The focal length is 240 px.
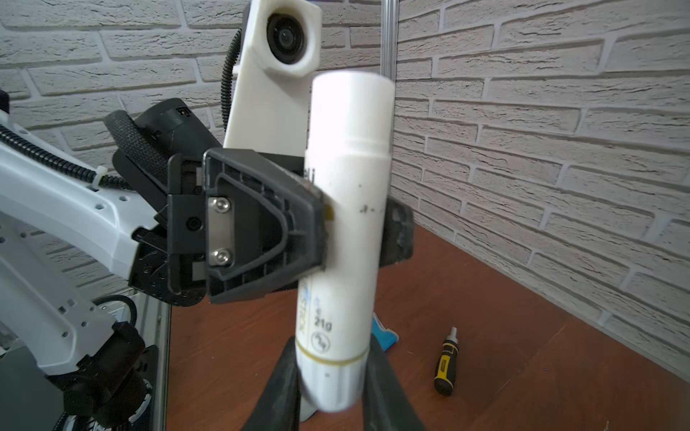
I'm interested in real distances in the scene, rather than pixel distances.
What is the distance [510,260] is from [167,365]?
30.08 inches

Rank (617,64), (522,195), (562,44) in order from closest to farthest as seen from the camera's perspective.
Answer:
(617,64)
(562,44)
(522,195)

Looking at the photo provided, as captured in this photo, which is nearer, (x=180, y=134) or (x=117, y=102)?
(x=180, y=134)

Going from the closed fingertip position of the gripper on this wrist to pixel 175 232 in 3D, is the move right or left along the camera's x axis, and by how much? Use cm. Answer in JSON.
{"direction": "left", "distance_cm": 7.1}

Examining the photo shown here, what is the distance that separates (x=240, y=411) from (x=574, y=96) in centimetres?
73.7

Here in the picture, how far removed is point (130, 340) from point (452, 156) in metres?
0.76

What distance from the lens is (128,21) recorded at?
0.45 m

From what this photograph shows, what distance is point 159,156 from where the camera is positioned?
0.555 feet

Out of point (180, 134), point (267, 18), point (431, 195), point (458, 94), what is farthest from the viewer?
point (431, 195)

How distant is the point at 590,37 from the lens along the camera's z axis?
15.18 inches

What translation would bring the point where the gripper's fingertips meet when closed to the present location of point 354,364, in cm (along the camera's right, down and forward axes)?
(0.8, -0.7, -2.2)

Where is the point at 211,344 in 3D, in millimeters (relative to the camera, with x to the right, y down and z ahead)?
(-232, 245, 474)

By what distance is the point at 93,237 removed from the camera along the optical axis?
0.21 metres

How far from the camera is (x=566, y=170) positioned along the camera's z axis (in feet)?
1.49

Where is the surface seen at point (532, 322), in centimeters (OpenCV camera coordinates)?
(38.7, 20.1, 46.2)

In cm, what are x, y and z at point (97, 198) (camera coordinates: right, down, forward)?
(-20.2, -0.9, 21.0)

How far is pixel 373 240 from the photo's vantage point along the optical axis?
69 millimetres

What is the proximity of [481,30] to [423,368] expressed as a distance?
638mm

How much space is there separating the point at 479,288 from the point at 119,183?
641 millimetres

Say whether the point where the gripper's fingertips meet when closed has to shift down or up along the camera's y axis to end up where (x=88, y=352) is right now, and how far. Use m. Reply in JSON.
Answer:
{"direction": "down", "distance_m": 0.118}

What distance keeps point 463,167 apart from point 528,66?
9.10 inches

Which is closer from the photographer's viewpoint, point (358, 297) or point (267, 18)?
point (358, 297)

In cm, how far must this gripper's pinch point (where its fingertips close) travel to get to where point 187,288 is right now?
7.8

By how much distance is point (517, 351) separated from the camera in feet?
1.38

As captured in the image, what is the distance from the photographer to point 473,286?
1.795ft

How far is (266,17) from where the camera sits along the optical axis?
4.62 inches

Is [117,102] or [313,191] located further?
[117,102]
